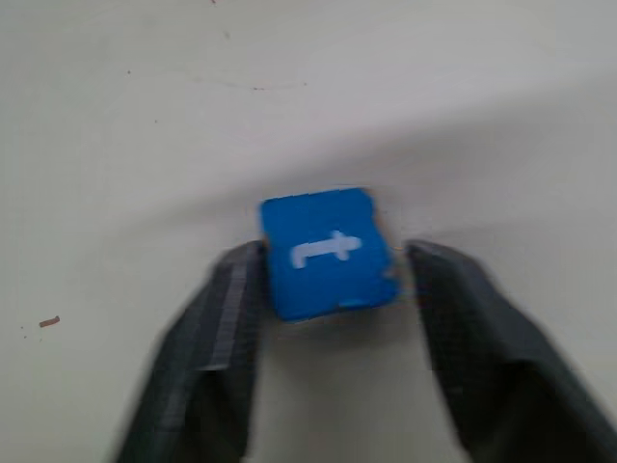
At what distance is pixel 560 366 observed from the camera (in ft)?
0.204

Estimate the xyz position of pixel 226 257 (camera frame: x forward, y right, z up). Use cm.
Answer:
(9.0, -1.8, -0.6)

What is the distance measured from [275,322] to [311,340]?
0.035 ft

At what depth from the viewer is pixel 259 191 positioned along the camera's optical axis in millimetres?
110

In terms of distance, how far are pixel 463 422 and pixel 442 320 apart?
0.76 inches

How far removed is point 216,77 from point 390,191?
0.217ft

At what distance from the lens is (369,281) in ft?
0.311

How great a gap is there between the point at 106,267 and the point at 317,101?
79 millimetres

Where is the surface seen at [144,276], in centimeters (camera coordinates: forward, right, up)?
(10.1, -4.3, -1.2)

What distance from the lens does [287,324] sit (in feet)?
0.327

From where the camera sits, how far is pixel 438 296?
82mm

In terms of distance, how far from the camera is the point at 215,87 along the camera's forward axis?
0.120m

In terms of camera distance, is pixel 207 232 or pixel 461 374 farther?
pixel 207 232

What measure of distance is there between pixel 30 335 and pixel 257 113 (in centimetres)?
8.7

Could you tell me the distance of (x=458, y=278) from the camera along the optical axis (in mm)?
76

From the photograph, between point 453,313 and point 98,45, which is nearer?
point 453,313

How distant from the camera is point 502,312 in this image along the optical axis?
0.068 meters

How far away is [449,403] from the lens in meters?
0.075

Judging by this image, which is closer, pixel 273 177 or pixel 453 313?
pixel 453 313

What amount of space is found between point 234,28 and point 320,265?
0.087 meters

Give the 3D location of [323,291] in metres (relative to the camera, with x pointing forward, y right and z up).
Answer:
(0.094, 0.005, -0.015)
